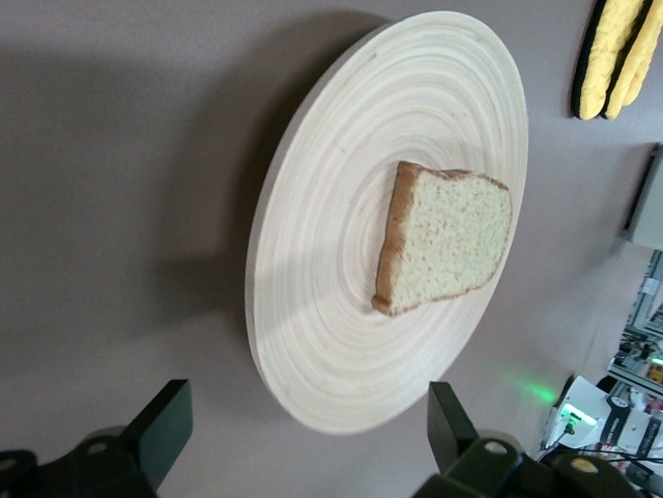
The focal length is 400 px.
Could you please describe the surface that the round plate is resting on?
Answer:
It is resting on a plain, smooth greyish surface.
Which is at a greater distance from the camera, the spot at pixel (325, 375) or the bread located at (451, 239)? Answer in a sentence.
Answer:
I think the bread located at (451, 239).
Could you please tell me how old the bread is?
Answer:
I'm sorry, but I can't tell the bread's age from a photo.
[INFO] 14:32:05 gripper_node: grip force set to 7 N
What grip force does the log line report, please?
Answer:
The log line reports a grip force of 7 N.
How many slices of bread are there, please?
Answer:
Just one slice.
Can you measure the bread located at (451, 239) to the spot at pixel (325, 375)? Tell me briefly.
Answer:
Roughly 6 in.
